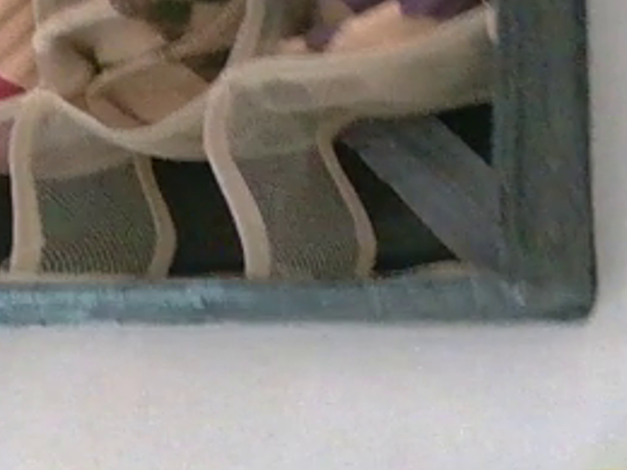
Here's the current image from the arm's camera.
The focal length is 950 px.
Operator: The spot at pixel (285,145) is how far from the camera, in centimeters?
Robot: 28.9 centimeters.
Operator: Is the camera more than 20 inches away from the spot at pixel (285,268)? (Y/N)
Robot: N.
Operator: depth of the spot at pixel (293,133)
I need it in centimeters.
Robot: 29.2 centimeters.
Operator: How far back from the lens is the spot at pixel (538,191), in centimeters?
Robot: 21.2 centimeters.
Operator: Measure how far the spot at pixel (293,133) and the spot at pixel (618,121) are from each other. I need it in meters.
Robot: 0.100 meters.
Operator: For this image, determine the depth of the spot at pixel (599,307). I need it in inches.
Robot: 11.3 inches.
